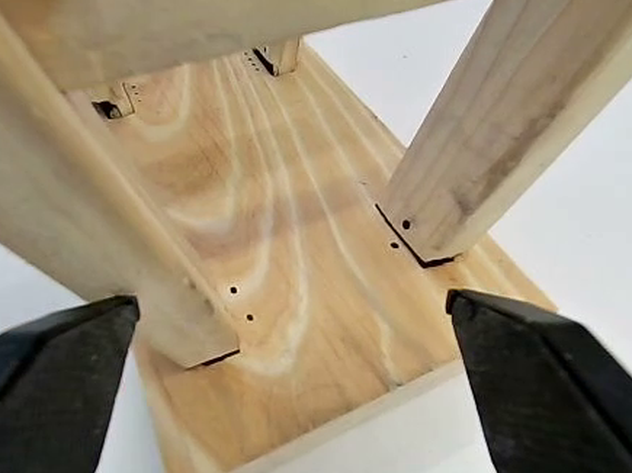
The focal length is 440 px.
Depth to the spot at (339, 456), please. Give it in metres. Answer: Roughly 0.144 m.
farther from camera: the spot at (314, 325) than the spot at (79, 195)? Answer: Yep.
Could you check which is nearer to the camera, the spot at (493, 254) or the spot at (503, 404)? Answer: The spot at (503, 404).
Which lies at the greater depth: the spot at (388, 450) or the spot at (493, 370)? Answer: The spot at (388, 450).
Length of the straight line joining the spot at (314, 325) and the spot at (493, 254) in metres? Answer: Roughly 0.085 m.
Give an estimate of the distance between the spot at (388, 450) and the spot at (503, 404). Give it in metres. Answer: Roughly 0.079 m.
